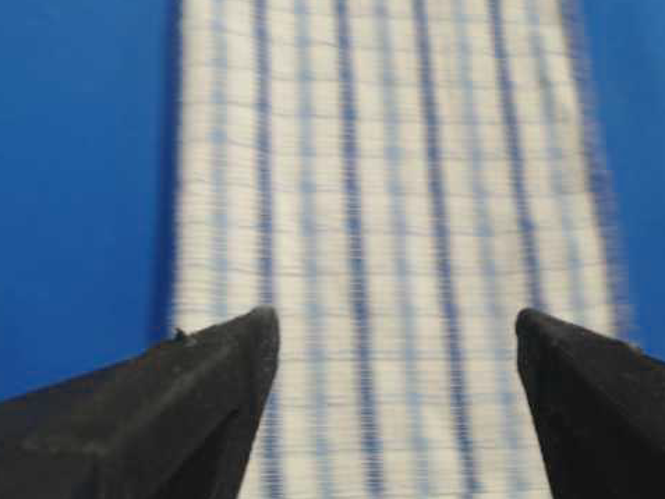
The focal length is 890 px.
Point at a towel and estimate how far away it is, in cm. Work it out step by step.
Position in the image: (392, 219)
Edges: (176, 273), (616, 273)
Size in pixels = 616 - 176 = 440 px
True size ~ 13.7 cm
Distance = focal length * true size / size in pixels = 890 * 13.7 / 440 = 27.7 cm
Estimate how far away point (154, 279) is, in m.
0.257
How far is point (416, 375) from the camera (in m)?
0.260
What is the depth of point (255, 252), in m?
0.264
